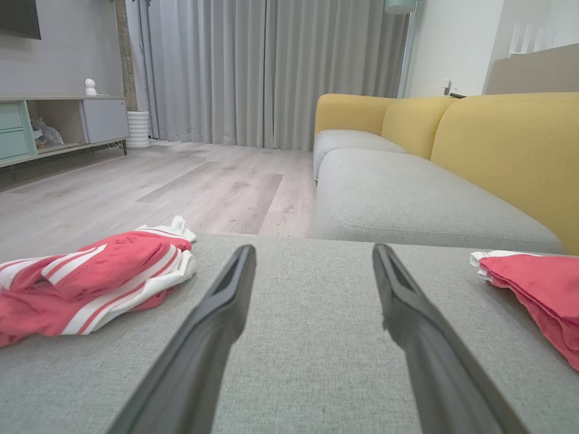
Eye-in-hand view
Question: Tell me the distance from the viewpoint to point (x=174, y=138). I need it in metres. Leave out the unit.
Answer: 3.83

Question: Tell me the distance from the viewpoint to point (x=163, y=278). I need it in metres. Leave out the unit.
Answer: 0.29

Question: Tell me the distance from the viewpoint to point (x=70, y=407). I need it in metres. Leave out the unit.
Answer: 0.19

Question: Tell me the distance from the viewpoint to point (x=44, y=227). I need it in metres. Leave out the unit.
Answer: 1.33

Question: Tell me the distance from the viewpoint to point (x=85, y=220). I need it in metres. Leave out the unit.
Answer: 1.42

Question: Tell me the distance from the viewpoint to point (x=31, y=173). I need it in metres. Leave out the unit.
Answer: 2.09

